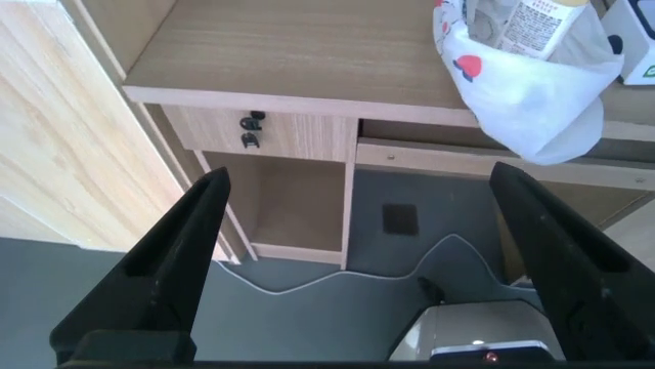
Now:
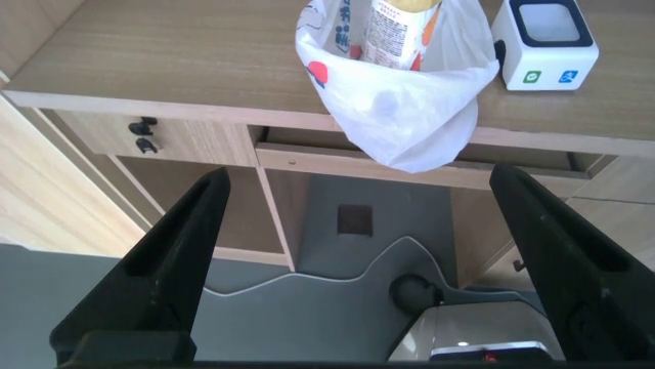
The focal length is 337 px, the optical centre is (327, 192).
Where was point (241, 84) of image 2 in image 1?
[358, 79]
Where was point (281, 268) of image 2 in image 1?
[333, 266]
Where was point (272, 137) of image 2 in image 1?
[368, 133]
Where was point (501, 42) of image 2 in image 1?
[616, 37]
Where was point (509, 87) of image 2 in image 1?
[626, 82]
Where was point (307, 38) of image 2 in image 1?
[464, 32]
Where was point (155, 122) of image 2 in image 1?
[263, 116]
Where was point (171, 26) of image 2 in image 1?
[271, 22]
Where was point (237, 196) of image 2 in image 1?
[287, 194]
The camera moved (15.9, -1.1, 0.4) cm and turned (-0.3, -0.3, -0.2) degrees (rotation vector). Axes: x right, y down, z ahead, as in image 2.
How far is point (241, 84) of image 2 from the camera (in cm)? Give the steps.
Match in image 1: (358, 79)
Lens distortion: small
With the camera's turn undone = (358, 79) rotated by (0.3, 0.3, 0.2) degrees = (360, 77)
Parallax in x = 360 - 241 = 119 px
Pixels from centre = 360 - 327 = 33 px
Depth = (focal length * move right - pixels from centre * move ahead) / parallax = (337 * 15.9 - 33 * 0.4) / 119 = (5358.3 - 13.2) / 119 = 5345.1 / 119 = 44.9 cm
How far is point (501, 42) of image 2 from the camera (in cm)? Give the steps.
Match in image 1: (616, 37)
Lens distortion: small
With the camera's turn undone = (616, 37) rotated by (0.3, 0.3, 0.2) degrees = (620, 35)
Parallax in x = 620 - 501 = 119 px
Pixels from centre = 620 - 327 = 293 px
Depth = (focal length * move right - pixels from centre * move ahead) / parallax = (337 * 15.9 - 293 * 0.4) / 119 = (5358.3 - 117.2) / 119 = 5241.1 / 119 = 44.0 cm
